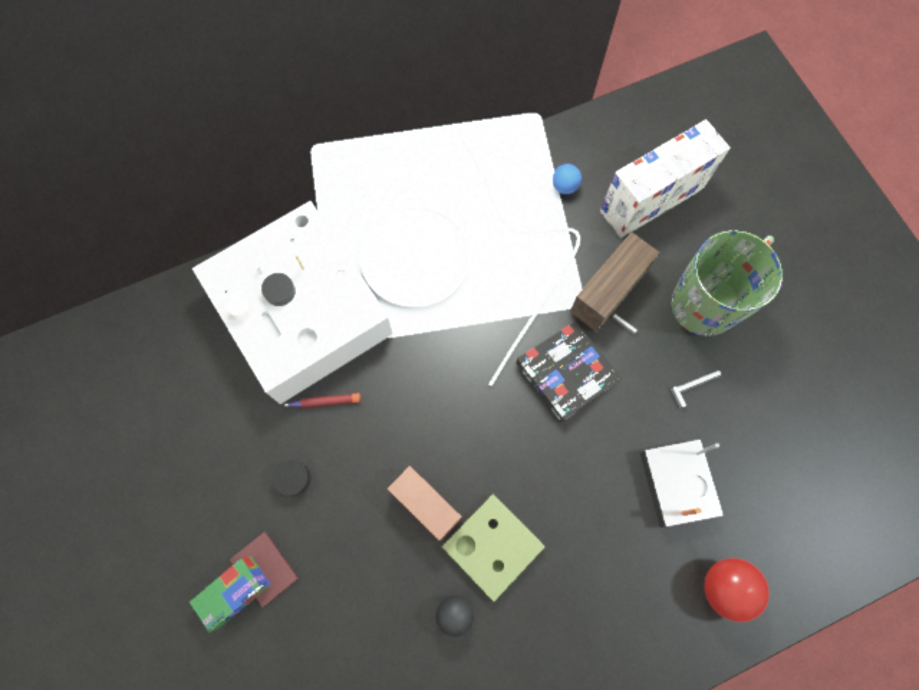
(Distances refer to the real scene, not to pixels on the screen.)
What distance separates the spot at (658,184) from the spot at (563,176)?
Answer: 132 millimetres
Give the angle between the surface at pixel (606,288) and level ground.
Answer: 0 degrees
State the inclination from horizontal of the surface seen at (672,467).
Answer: 0 degrees
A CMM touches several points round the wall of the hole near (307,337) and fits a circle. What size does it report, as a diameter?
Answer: 25 millimetres
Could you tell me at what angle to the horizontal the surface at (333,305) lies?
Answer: 0 degrees
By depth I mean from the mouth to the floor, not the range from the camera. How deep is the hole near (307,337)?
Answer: 14 millimetres
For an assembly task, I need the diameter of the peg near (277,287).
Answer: 38 millimetres
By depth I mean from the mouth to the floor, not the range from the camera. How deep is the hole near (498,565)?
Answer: 13 millimetres
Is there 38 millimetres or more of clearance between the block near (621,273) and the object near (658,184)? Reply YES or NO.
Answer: NO
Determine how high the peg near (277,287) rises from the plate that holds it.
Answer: 15 millimetres
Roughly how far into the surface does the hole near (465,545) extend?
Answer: 11 millimetres
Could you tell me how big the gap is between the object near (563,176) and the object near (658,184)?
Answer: 41 millimetres
